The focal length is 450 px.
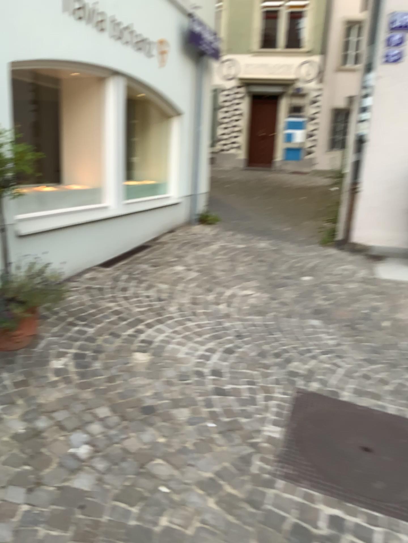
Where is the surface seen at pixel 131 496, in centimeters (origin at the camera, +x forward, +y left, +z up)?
(181, 29, -91)

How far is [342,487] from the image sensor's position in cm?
198

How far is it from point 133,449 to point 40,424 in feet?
1.56

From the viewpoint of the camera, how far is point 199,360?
9.51 feet

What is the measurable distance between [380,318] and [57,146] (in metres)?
3.60

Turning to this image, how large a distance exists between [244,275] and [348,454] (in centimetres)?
252

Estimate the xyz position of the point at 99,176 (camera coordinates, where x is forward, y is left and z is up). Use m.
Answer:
(4.68, 1.10, 0.98)

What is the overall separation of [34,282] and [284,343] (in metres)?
1.77

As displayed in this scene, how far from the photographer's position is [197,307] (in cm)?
372

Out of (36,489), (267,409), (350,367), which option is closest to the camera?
(36,489)

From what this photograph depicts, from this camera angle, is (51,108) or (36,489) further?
(51,108)

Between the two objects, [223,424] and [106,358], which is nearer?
[223,424]

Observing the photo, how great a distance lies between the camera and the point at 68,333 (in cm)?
304

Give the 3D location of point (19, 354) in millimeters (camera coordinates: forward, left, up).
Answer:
(2707, 1122, -510)

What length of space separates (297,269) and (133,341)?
7.90ft

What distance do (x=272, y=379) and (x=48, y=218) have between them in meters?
2.26

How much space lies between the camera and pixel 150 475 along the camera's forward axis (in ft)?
6.33

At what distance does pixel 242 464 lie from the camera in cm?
205

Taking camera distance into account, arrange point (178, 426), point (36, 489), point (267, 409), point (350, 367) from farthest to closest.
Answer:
point (350, 367)
point (267, 409)
point (178, 426)
point (36, 489)

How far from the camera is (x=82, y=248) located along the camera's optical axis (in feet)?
13.8

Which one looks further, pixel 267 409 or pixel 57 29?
pixel 57 29

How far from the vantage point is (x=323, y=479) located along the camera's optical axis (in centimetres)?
202

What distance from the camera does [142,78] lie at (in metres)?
4.77
